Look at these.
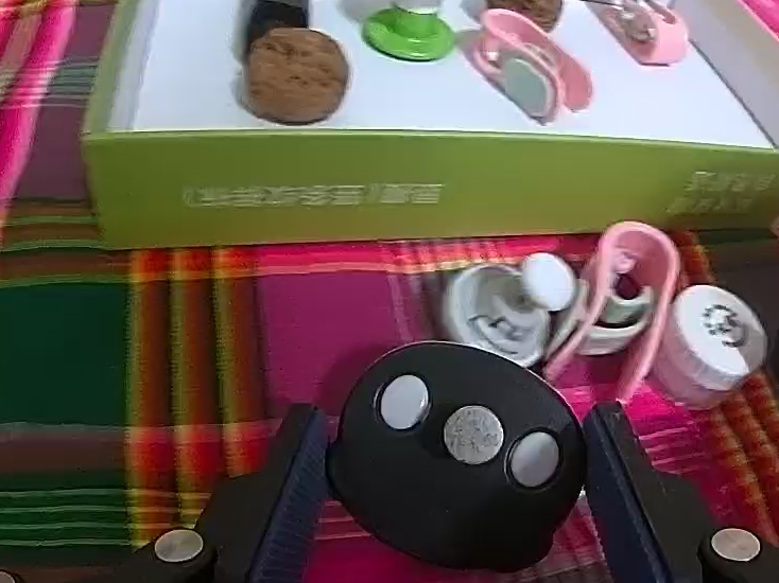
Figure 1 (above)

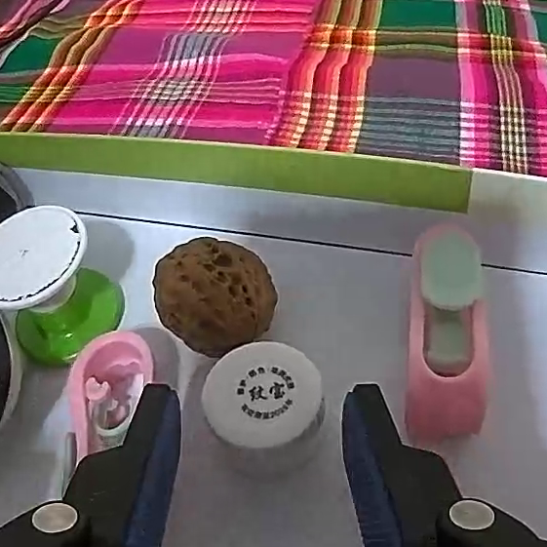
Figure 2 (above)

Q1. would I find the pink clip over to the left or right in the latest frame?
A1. left

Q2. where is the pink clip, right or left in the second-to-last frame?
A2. right

